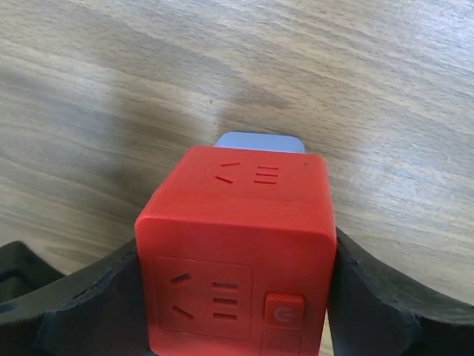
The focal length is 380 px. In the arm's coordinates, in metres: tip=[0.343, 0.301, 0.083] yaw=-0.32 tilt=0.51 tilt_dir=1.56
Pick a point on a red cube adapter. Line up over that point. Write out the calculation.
Red cube adapter: pixel (236, 232)
Going straight down, the gripper lands at: (240, 235)
Gap right in the picture ≈ 0.007 m
Gap up in the picture ≈ 0.022 m
Picture right, in the arm's axes = (cos(yaw), sin(yaw)) = (cos(-0.32), sin(-0.32)) = (0.949, -0.315)
Picture up, in the arm's axes = (-sin(yaw), cos(yaw)) = (0.315, 0.949)
Move = gap right × picture right + gap up × picture up = 0.007 × (0.949, -0.315) + 0.022 × (0.315, 0.949) = (0.014, 0.019) m
New position = tip + move = (0.343, 0.301) + (0.014, 0.019) = (0.357, 0.320) m
Distance to move = √(0.014² + 0.019²) = 0.024 m
Lined up already (within 0.02 m)? 0.024 ≥ 0.02, so no
